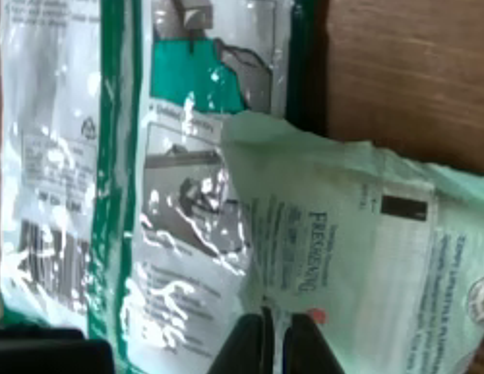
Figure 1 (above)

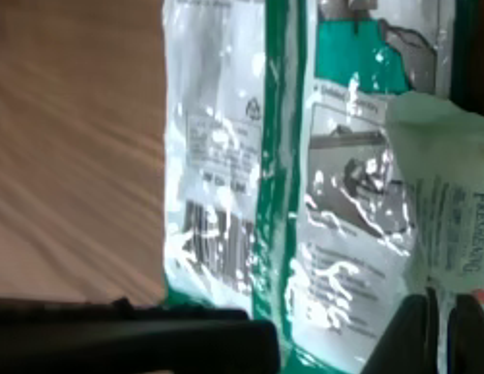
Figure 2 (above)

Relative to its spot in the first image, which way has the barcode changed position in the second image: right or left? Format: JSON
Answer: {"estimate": "right"}
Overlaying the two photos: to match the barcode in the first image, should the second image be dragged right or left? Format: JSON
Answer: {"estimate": "left"}
